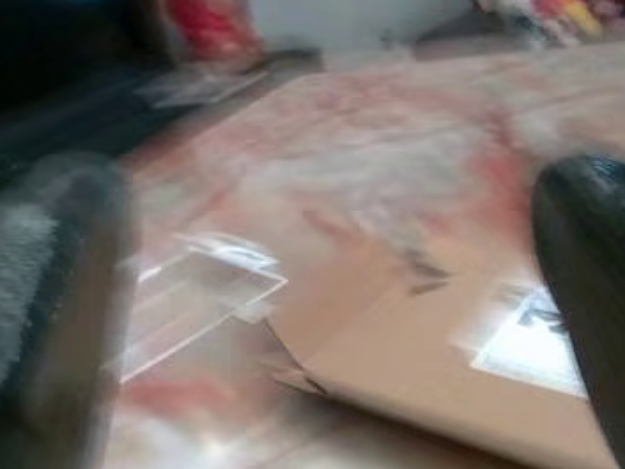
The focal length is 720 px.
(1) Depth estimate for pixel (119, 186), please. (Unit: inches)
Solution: 3.7
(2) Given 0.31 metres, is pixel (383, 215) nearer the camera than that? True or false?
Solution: false
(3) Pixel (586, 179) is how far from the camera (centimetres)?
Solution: 8.7
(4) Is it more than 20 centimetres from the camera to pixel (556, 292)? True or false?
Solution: false
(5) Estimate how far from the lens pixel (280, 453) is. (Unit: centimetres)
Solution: 30.4
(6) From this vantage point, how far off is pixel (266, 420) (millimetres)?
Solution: 324
